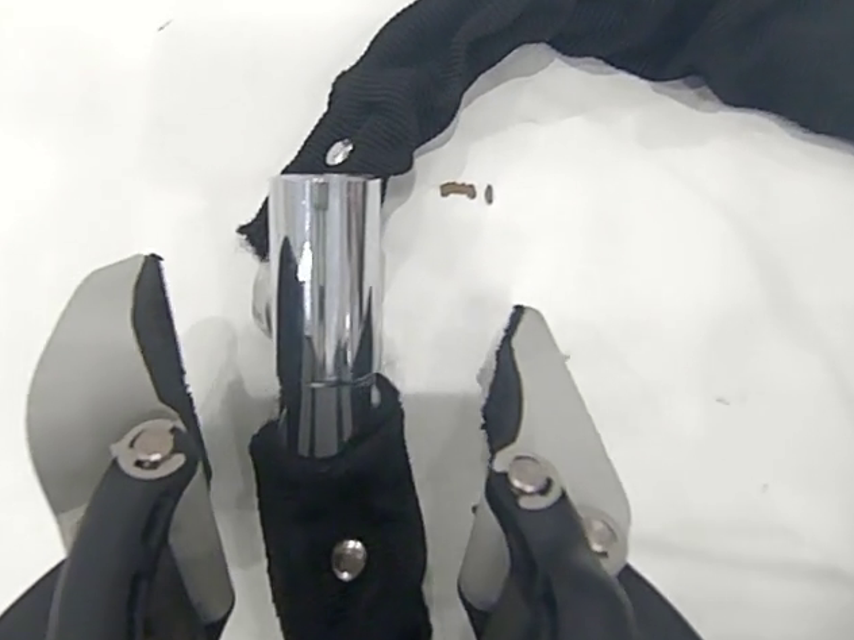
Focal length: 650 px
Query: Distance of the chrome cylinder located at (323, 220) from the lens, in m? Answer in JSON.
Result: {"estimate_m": 0.109}
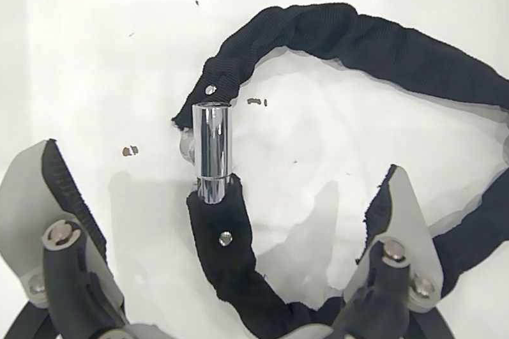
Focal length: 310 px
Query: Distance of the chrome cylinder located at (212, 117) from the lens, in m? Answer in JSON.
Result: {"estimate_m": 0.135}
